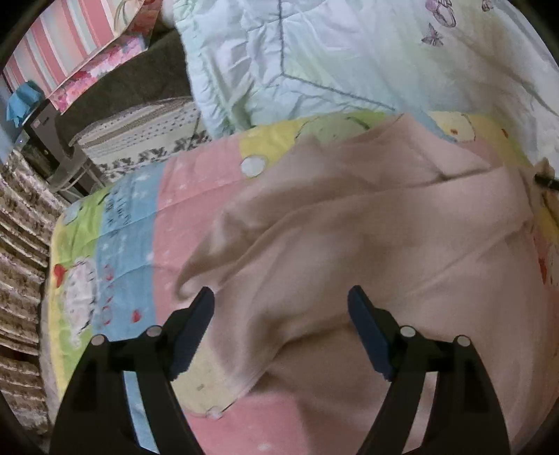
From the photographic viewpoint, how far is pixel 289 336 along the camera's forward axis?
0.14 m

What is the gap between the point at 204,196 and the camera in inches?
8.91

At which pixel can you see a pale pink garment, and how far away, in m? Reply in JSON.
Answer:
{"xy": [367, 245], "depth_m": 0.162}

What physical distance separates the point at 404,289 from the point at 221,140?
0.27 metres

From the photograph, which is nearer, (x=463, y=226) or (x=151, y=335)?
(x=151, y=335)

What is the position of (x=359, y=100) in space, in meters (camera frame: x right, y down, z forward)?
(0.170, -0.273, 0.374)

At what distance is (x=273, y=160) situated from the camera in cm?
23.9

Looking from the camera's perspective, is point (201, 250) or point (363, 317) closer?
point (363, 317)

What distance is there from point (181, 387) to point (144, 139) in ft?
2.57

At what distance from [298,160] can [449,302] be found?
0.20 meters

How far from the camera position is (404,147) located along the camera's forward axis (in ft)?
0.70

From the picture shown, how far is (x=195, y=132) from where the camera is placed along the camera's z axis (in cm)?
62.9

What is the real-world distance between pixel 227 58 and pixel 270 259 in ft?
1.26

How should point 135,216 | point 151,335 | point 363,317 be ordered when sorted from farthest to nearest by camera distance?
point 135,216 > point 363,317 > point 151,335

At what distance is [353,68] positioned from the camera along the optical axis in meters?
0.32

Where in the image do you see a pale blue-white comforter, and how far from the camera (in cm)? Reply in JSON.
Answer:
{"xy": [349, 53], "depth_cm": 28.7}

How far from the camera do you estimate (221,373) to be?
0.476 ft

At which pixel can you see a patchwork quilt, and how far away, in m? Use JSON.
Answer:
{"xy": [195, 196], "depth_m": 0.228}

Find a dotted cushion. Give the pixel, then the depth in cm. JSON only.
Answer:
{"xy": [140, 129], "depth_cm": 57.2}

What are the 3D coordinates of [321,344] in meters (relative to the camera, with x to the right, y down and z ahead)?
(0.031, 0.084, 0.140)

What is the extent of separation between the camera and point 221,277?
163 millimetres
